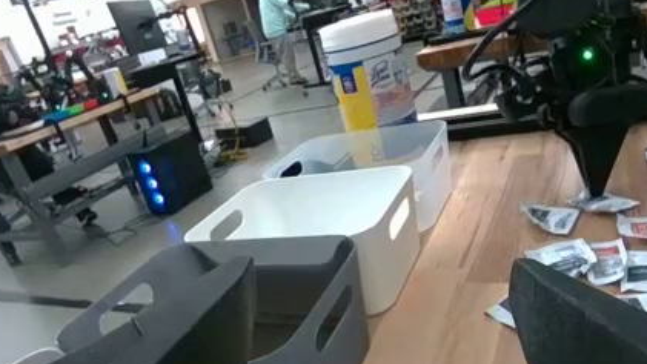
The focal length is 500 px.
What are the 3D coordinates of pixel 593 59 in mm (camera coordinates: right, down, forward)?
(245, -111, 439)

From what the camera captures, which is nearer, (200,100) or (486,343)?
(486,343)

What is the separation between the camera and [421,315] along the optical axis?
393 mm

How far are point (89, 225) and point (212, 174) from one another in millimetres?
988

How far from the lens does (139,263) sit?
2.892 m

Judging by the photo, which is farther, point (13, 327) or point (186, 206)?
point (186, 206)

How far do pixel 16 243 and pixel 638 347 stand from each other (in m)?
4.420

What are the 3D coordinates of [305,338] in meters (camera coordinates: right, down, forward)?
(-0.010, 0.090, 0.283)

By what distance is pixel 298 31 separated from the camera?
5615 millimetres

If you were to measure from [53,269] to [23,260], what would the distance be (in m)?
0.501

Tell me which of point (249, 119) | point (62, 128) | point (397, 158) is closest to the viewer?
point (397, 158)

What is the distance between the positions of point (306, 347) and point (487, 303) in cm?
17.1

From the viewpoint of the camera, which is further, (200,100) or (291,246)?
(200,100)

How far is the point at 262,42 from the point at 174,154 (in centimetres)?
265.6

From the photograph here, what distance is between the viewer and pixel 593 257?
0.392 metres

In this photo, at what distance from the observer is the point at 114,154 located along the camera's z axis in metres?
3.442

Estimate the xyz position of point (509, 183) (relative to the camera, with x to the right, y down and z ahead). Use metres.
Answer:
(0.218, 0.002, 0.572)

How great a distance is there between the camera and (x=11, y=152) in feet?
9.960

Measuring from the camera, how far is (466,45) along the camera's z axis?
5.671 ft

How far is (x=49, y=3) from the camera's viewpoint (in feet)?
16.127

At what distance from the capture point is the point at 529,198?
0.526 m

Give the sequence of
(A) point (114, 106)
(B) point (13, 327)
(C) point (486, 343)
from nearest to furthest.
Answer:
(C) point (486, 343), (B) point (13, 327), (A) point (114, 106)

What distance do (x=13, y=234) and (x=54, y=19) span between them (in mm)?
2547
